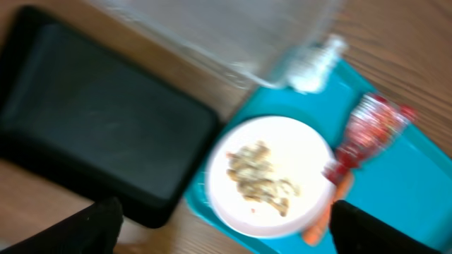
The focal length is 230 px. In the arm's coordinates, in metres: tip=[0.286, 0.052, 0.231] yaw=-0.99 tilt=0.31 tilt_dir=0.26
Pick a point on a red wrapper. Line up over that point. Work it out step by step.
Red wrapper: at (378, 121)
Where the gripper would land: (209, 124)
Error right in the image ≈ 0.240 m
Error up in the image ≈ 0.008 m
Image right, in the arm's axes = (cos(yaw), sin(yaw)) = (cos(-0.99), sin(-0.99)) = (0.549, -0.836)
Image up, in the arm's axes = (-sin(yaw), cos(yaw)) = (0.836, 0.549)
Move = error right × image right + error up × image up = 0.240 × (0.549, -0.836) + 0.008 × (0.836, 0.549) = (0.138, -0.196) m
Target = tip + move = (0.286, 0.052) + (0.138, -0.196) = (0.424, -0.144) m
Length of the move = √(0.138² + (-0.196)²) = 0.240 m
Already lined up (within 0.02 m)? 0.240 ≥ 0.02, so no
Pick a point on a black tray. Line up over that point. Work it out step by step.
Black tray: at (102, 130)
Where the gripper would land: (209, 124)
Error right in the image ≈ -0.148 m
Error up in the image ≈ -0.008 m
Image right, in the arm's axes = (cos(yaw), sin(yaw)) = (cos(-0.99), sin(-0.99)) = (0.549, -0.836)
Image up, in the arm's axes = (-sin(yaw), cos(yaw)) = (0.836, 0.549)
Move = error right × image right + error up × image up = -0.148 × (0.549, -0.836) + (-0.008) × (0.836, 0.549) = (-0.088, 0.119) m
Target = tip + move = (0.286, 0.052) + (-0.088, 0.119) = (0.198, 0.171) m
Length of the move = √((-0.088)² + 0.119²) = 0.148 m
Already lined up (within 0.02 m)? 0.148 ≥ 0.02, so no
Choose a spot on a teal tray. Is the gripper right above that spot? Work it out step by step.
Teal tray: at (400, 191)
Where the gripper would land: (209, 124)
Error right in the image ≈ 0.311 m
Error up in the image ≈ -0.112 m
Image right, in the arm's axes = (cos(yaw), sin(yaw)) = (cos(-0.99), sin(-0.99)) = (0.549, -0.836)
Image up, in the arm's axes = (-sin(yaw), cos(yaw)) = (0.836, 0.549)
Move = error right × image right + error up × image up = 0.311 × (0.549, -0.836) + (-0.112) × (0.836, 0.549) = (0.077, -0.321) m
Target = tip + move = (0.286, 0.052) + (0.077, -0.321) = (0.363, -0.269) m
Length of the move = √(0.077² + (-0.321)²) = 0.330 m
Lined up (within 0.02 m)? 0.330 ≥ 0.02, so no
